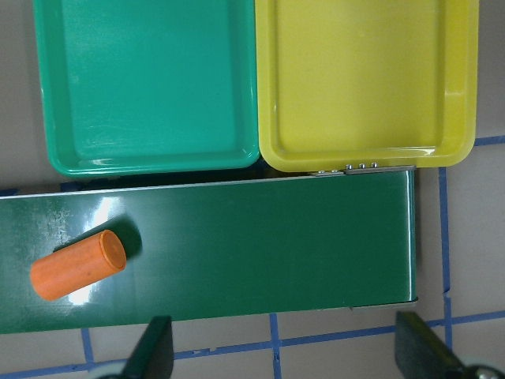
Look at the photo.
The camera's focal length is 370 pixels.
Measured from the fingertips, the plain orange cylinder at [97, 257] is 27 centimeters away.
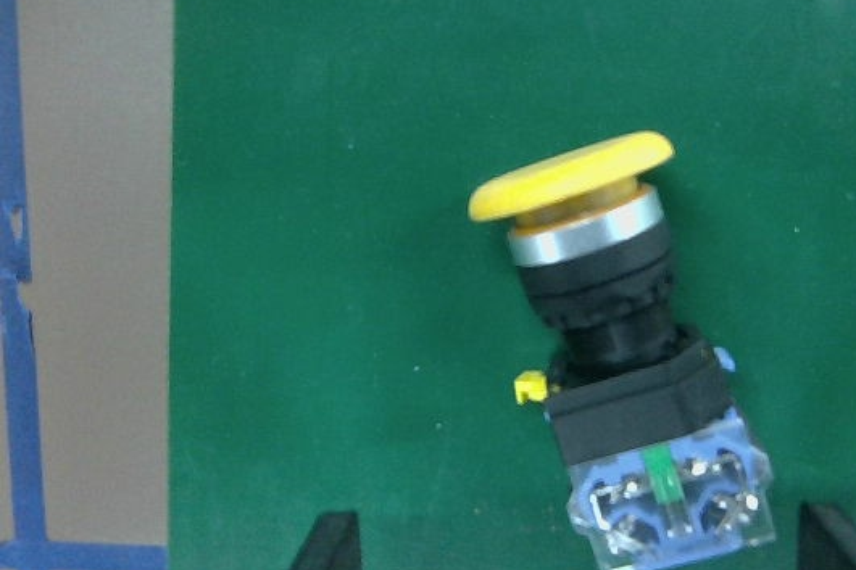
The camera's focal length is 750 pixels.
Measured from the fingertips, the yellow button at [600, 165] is 8 centimeters away.
